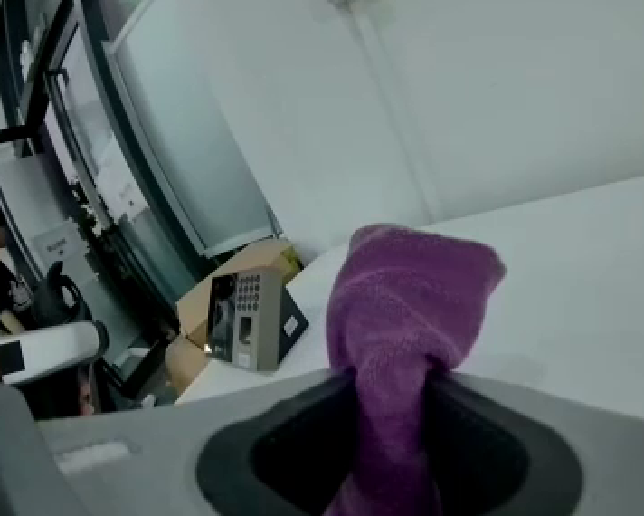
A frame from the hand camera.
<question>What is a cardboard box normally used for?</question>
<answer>A cardboard box is normally used for storing or shipping things.</answer>
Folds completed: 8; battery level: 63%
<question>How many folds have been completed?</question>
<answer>8 folds have been completed.</answer>
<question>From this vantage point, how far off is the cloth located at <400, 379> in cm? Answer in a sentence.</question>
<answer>The camera sees the cloth located at <400, 379> at a depth of 8.8 cm.</answer>
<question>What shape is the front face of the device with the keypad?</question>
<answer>The front face of the device is roughly rectangular.</answer>
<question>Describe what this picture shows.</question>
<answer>A gripper holds a purple cloth above a white surface, with a keypad device and a cardboard box nearby and glass doors in the background.</answer>
